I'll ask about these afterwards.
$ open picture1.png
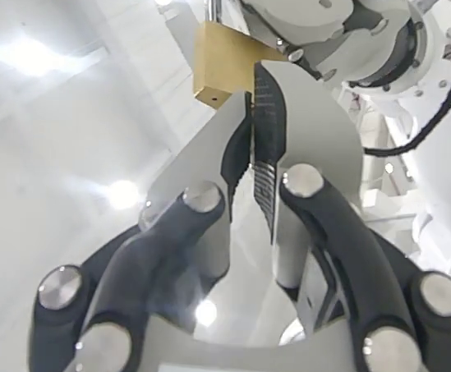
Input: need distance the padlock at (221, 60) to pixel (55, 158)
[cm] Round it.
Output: 327 cm
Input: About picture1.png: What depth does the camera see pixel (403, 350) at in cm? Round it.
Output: 6 cm
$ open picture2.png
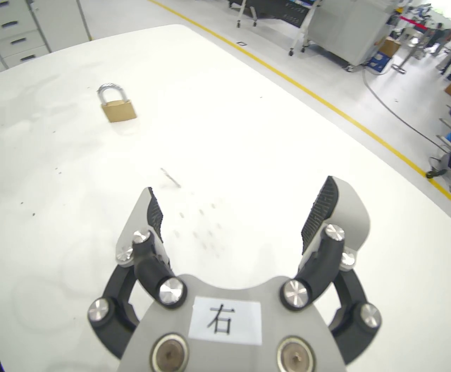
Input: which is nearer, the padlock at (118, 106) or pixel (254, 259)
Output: pixel (254, 259)
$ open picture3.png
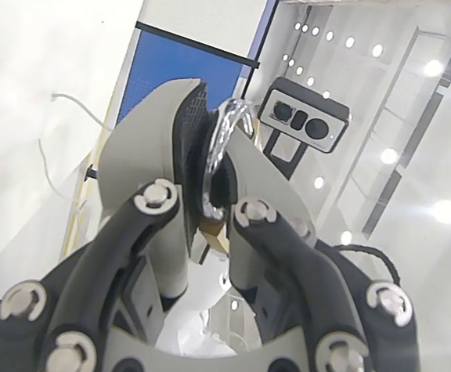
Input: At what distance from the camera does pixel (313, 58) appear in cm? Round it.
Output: 650 cm
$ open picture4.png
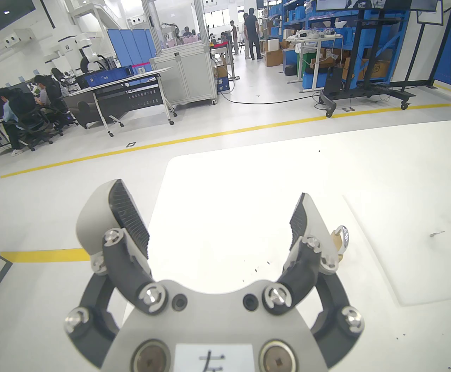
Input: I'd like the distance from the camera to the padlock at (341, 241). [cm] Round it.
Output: 24 cm
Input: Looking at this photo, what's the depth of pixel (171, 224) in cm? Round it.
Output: 35 cm
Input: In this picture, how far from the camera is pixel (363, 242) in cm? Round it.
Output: 26 cm
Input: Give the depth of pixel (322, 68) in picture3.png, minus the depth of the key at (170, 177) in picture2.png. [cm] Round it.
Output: 624 cm
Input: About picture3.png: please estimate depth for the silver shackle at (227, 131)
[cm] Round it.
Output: 12 cm
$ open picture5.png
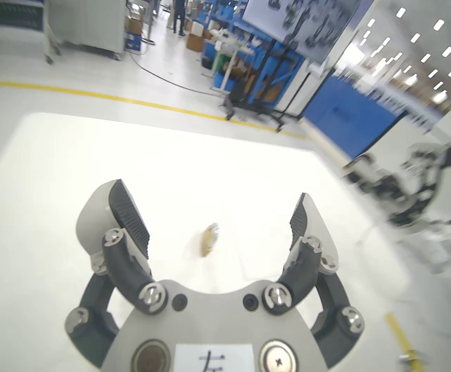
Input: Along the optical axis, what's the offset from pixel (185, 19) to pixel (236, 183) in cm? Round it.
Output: -429 cm
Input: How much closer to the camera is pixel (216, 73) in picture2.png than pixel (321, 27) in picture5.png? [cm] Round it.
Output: 145 cm
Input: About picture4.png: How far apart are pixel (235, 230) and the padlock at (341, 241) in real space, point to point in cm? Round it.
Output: 17 cm
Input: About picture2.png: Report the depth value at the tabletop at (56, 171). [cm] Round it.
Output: 22 cm
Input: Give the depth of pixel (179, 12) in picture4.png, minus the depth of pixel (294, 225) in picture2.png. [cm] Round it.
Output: 249 cm
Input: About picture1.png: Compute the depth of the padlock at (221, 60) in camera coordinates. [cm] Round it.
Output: 13 cm
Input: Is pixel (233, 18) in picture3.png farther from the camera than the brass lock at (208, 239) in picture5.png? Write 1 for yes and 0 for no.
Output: 1
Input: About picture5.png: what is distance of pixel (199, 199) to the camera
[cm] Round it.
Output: 36 cm
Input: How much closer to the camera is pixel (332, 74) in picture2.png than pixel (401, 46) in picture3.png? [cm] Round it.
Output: 273 cm
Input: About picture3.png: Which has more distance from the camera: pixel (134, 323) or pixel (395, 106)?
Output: pixel (395, 106)
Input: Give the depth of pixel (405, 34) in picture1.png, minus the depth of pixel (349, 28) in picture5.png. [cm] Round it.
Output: -217 cm
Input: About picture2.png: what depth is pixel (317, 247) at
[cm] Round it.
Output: 8 cm
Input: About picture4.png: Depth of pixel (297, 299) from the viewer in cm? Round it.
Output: 6 cm
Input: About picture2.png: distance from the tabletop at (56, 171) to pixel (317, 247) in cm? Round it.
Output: 32 cm
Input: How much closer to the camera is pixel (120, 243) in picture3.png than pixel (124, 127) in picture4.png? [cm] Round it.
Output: 281 cm
